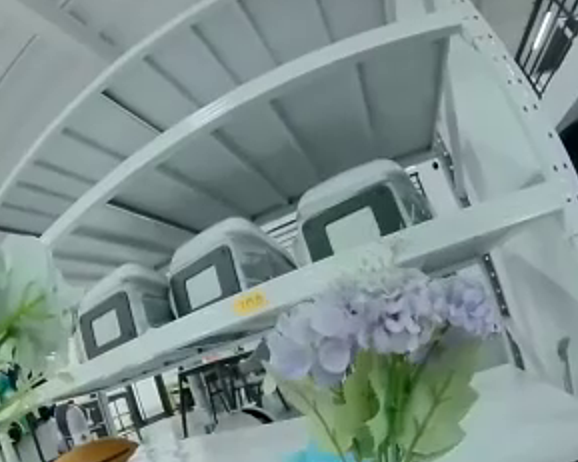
Q1. The surface at [253, 165] — depth? Roughly is fine. Tell me briefly.
A1. The surface at [253, 165] is at a depth of 934 millimetres.

Q2. The surface at [163, 445] is less than 600 millimetres from camera, true? Reply YES or NO.
A2. NO.

Q3. Of the surface at [121, 445] and the surface at [377, 419], which one is farther from the camera? Answer in a sentence.
A3. Between the surface at [377, 419] and the surface at [121, 445], the object deeper in the scene is the surface at [121, 445].

Q4. Quick one: depth of the surface at [513, 75]? Roughly is fine. Tell me briefly.
A4. The depth of the surface at [513, 75] is 471 millimetres.

Q5. how far is it the surface at [513, 75] to the surface at [121, 445]
Roughly is fine. Answer in a sentence.
A5. Going straight from the surface at [513, 75] to the surface at [121, 445] covers 1660 millimetres.

Q6. what is distance of the surface at [219, 177] to the camera
Roughly is fine. Answer in a sentence.
A6. Along the camera's viewing axis, the surface at [219, 177] is 940 millimetres out.

Q7. the depth at the surface at [271, 159]? Roughly is fine. Answer in a sentence.
A7. In this image, the depth of the surface at [271, 159] is roughly 935 millimetres.

Q8. Tell me the distance between the surface at [377, 419] and the surface at [271, 159]. Roughly is fine. Answer in a sentence.
A8. The 3D distance between the surface at [377, 419] and the surface at [271, 159] comes to 872 millimetres.

